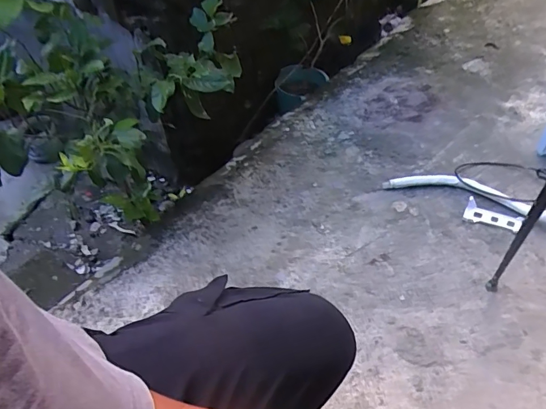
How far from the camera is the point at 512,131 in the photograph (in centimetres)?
136.1

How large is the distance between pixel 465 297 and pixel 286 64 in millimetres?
1206

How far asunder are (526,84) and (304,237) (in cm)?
108.0

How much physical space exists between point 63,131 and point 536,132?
4.388 feet

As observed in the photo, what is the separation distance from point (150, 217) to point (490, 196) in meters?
0.92

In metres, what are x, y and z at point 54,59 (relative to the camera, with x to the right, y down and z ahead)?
(-0.500, -0.332, 1.022)

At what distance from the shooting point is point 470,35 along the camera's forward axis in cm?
189.4

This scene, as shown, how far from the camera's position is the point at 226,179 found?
128.6cm

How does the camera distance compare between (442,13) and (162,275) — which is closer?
(162,275)

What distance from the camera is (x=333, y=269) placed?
101.7cm

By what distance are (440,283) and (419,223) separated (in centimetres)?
19.5

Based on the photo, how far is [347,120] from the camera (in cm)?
148.0

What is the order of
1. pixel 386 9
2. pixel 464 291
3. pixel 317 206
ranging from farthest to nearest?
pixel 386 9
pixel 317 206
pixel 464 291

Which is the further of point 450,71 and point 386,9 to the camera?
point 386,9

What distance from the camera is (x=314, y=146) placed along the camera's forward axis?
54.45 inches

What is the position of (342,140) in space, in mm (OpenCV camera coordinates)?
(224, -208, 1398)

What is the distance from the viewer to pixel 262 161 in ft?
4.36

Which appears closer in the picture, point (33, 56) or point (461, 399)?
point (461, 399)

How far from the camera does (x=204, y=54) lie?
1071mm

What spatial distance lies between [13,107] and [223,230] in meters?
0.53

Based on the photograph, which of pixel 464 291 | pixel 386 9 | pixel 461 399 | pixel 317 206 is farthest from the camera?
pixel 386 9

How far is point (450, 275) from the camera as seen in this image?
3.217ft

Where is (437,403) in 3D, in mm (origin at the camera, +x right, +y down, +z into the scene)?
(298, 361, 778)
